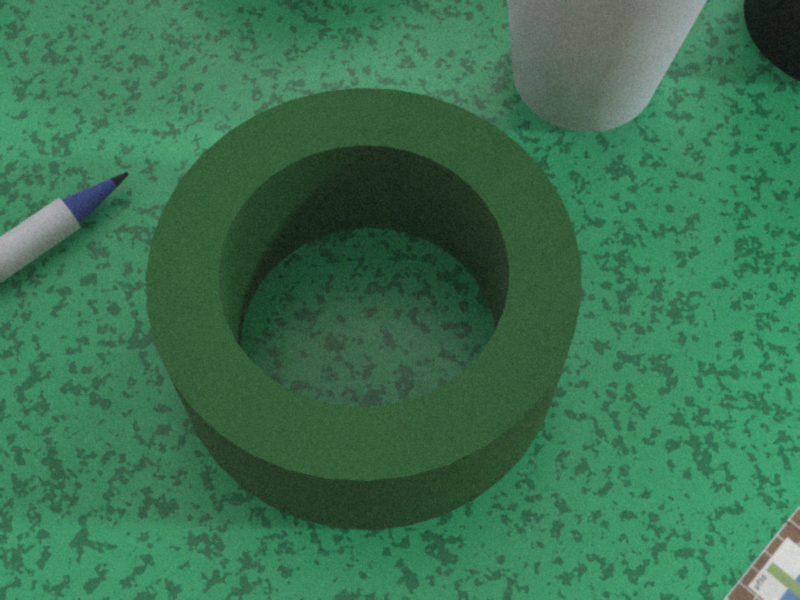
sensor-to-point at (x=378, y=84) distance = 15.8 inches
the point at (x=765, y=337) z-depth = 14.3 inches
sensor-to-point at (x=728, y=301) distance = 14.5 inches
